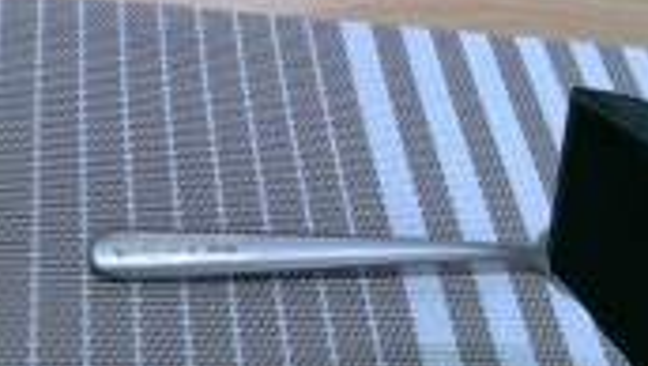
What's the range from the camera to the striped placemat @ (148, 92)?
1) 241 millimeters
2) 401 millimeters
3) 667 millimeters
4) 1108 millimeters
1)
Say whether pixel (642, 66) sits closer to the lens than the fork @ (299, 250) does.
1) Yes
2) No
2)
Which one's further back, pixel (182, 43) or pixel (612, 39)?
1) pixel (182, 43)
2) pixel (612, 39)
2)
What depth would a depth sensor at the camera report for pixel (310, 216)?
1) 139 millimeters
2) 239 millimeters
2)
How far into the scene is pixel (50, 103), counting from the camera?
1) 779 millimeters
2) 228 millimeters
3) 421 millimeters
2)
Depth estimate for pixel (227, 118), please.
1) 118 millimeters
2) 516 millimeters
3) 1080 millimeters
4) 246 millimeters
4)
